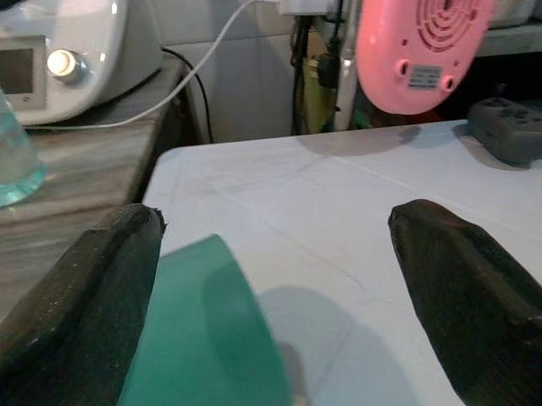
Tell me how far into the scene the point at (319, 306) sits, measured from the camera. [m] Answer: 0.199
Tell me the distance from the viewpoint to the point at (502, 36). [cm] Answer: 31.8
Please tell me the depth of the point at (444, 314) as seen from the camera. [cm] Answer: 7.5
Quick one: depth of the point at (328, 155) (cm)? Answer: 33.3
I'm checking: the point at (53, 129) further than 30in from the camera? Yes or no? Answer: no
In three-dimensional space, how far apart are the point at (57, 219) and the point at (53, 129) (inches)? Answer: 7.3
